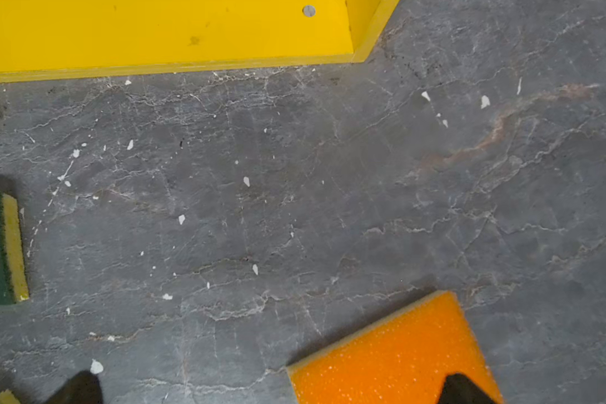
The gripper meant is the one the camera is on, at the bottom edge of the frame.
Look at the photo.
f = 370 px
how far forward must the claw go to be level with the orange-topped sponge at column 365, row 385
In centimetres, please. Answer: 8.5 centimeters
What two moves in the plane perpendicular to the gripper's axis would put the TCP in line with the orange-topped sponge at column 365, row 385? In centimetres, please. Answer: 5.1 centimeters right; 11.5 centimeters down
